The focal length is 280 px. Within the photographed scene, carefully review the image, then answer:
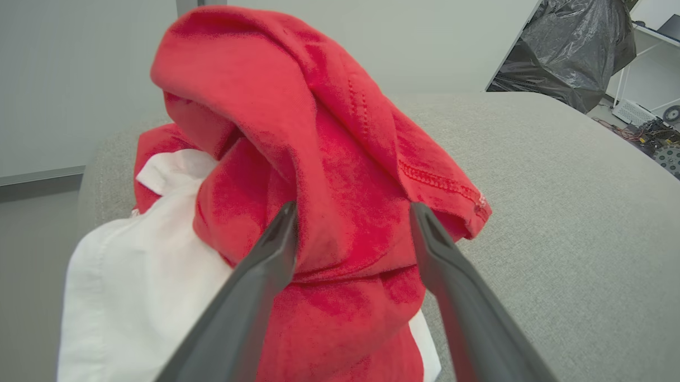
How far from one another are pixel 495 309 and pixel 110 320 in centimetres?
15.2

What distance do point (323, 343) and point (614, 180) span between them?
20.72 inches

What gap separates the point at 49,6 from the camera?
14.31 inches

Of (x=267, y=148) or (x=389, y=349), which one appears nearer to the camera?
(x=267, y=148)

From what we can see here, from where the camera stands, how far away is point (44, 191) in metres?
0.56

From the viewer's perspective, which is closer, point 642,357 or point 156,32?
point 642,357

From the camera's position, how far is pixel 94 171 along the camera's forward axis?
0.26 meters

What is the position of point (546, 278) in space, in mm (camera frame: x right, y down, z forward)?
(179, 77, 232)

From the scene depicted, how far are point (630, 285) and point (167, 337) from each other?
0.39 metres

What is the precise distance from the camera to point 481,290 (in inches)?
2.67

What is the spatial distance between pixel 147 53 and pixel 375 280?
56.5 centimetres

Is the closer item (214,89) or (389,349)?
(214,89)

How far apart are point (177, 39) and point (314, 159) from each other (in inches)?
3.29

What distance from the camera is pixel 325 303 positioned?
0.371ft

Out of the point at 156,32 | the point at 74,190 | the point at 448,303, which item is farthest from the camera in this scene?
the point at 74,190

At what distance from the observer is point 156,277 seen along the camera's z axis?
12.2cm

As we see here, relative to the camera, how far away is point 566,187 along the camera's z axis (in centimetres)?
34.8

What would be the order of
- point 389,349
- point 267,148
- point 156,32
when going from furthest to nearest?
point 156,32, point 389,349, point 267,148

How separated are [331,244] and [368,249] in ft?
0.07

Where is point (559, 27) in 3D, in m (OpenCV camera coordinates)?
(0.792, -0.592, 0.931)

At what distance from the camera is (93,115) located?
1.610ft

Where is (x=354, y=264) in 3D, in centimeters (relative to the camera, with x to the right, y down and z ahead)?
(0.6, 3.1, 11.6)

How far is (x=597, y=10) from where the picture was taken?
892mm
